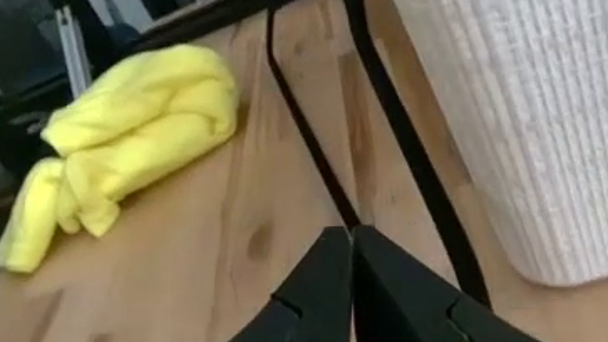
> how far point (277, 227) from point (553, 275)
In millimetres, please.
Looks like 173 millimetres.
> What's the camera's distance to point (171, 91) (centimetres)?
It's about 46.9 centimetres away.
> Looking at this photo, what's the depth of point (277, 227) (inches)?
That's 13.8 inches.
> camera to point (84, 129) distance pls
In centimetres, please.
Its depth is about 45.8 centimetres.
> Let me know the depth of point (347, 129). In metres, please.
Approximately 0.405 metres.
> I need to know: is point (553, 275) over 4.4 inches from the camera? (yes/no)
yes
